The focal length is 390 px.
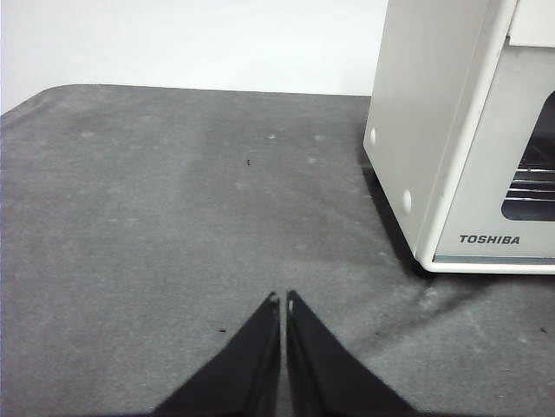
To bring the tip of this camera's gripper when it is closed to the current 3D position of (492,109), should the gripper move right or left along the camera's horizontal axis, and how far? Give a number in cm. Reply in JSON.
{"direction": "right", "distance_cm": 11.5}

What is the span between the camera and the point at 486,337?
0.862 feet

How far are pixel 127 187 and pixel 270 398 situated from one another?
1.177ft

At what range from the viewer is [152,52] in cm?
65.6

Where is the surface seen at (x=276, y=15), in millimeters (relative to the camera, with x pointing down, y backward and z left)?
(-309, -631, 13)

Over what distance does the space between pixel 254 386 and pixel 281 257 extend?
25.1 cm

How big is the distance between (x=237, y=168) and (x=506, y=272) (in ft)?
0.946

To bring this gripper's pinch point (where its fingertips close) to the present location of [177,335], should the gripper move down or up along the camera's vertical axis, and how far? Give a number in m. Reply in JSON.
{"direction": "down", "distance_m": 0.052}

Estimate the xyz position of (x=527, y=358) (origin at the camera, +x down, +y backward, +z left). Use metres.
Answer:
(0.094, -0.250, -0.154)

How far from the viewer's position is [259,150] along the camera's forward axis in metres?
0.495

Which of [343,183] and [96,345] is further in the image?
[343,183]

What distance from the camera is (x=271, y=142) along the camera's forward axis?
1.695ft

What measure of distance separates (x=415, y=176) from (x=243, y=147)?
0.265 meters

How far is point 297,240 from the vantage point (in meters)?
0.345

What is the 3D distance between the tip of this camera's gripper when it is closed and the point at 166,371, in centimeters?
14.8

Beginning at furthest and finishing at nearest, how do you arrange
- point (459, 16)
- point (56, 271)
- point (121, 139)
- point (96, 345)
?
point (121, 139) > point (56, 271) > point (96, 345) > point (459, 16)

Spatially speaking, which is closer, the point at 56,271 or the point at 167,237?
the point at 56,271

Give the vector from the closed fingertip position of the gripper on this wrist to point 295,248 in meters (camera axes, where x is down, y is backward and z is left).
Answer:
(0.004, -0.212, -0.009)

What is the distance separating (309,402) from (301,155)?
427 millimetres

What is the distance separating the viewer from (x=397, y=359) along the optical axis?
0.808 ft

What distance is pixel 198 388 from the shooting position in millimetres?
72

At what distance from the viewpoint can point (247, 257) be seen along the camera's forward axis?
32.2 cm

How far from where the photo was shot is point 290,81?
68.8 cm

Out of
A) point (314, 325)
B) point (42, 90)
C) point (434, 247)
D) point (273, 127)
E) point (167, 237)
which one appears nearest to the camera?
point (314, 325)

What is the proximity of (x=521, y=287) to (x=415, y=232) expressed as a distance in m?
0.095

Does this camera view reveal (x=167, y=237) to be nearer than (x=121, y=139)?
Yes

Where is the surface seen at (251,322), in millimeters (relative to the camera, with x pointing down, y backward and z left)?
(28, -98, 8)
